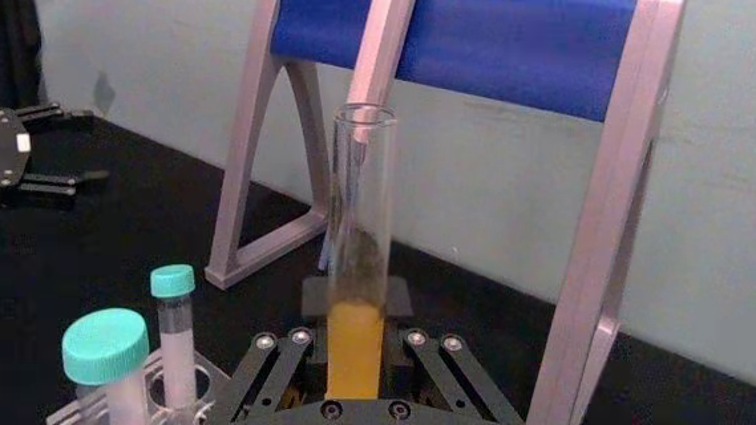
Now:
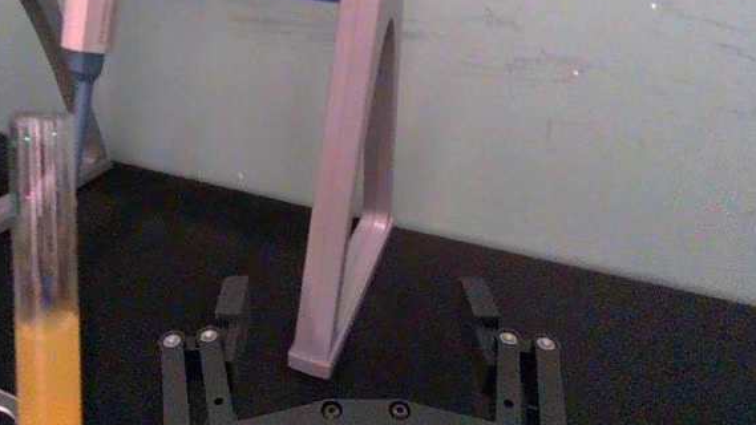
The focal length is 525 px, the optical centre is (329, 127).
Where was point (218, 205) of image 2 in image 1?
[433, 276]
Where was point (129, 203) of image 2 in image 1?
hidden
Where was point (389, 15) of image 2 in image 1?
[652, 135]
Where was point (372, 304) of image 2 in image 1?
[597, 415]
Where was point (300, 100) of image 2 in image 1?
[526, 188]
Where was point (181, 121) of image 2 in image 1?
[404, 191]
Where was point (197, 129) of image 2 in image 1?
[418, 200]
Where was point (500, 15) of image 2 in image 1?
out of view
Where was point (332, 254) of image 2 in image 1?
[571, 361]
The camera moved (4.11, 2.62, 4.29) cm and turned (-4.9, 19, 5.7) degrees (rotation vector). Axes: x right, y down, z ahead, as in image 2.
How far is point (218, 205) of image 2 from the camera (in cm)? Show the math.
In image 1: (433, 276)
Lens distortion: small
Corrected for the turn = (433, 276) rotated by (4.9, -19, -5.7) degrees = (269, 224)
Shift in x = 269 - 218 = 51 px
Pixels from centre = 269 - 329 = -60 px
Depth = (focal length * move right - pixels from centre * move ahead) / shift = (525 * 4.11 - (-60) * 4.29) / 51 = (2157.75 - (-257.4)) / 51 = 2415.15 / 51 = 47.4 cm
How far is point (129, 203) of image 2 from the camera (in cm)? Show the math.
In image 1: hidden, so can't triangulate
Depth ~ 46.2 cm
